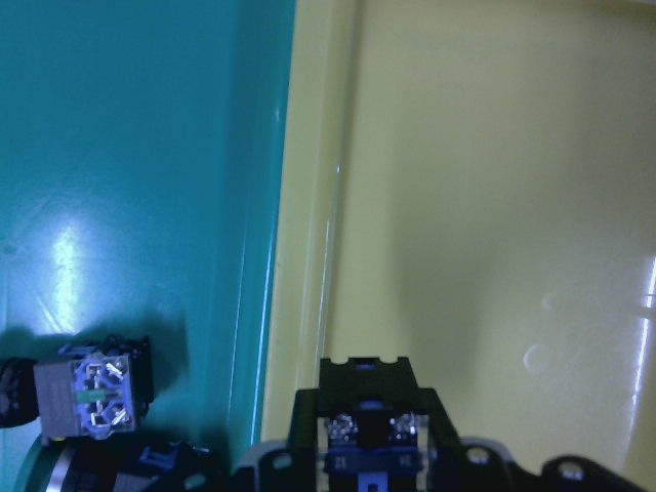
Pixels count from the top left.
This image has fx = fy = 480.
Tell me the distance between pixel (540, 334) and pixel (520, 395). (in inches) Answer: 1.3 inches
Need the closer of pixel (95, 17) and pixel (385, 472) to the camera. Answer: pixel (385, 472)
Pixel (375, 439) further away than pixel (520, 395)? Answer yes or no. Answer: no
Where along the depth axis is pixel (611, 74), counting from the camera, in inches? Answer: 8.7 inches
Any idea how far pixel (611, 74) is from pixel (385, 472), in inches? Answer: 8.0 inches
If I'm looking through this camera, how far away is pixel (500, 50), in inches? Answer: 8.5 inches
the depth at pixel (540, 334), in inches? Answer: 9.2 inches
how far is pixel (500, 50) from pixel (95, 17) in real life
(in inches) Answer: 7.0 inches
